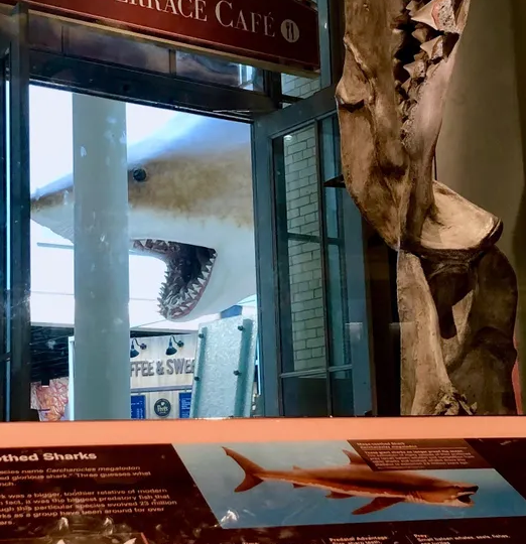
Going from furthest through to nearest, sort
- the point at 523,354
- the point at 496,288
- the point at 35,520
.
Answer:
the point at 523,354, the point at 496,288, the point at 35,520

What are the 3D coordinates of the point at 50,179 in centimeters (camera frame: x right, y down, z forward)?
(-44, -19, 223)

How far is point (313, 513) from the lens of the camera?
89 centimetres

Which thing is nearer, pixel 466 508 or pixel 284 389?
pixel 466 508

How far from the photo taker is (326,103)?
8.70 feet

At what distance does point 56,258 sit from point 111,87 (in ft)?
1.52

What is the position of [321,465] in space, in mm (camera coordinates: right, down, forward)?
(53, 174, 970)

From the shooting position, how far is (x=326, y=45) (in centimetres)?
264

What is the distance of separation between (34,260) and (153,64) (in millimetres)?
582

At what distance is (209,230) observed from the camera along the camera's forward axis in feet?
8.32

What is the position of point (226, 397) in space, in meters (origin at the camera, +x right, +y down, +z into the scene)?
(-0.08, 0.27, 2.32)

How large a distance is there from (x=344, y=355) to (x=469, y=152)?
2.81 ft

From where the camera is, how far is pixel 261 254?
2600mm

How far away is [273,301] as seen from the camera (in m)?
2.53

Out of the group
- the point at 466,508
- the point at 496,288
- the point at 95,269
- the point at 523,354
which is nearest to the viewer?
the point at 466,508

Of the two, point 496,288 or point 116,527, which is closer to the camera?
point 116,527

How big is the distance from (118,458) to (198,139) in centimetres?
184

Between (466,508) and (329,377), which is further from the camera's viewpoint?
(329,377)

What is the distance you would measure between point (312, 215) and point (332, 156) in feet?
0.53

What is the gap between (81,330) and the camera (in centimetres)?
217

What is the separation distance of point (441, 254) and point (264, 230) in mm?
1047

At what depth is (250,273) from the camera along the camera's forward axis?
2.56 m

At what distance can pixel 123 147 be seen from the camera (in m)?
2.45
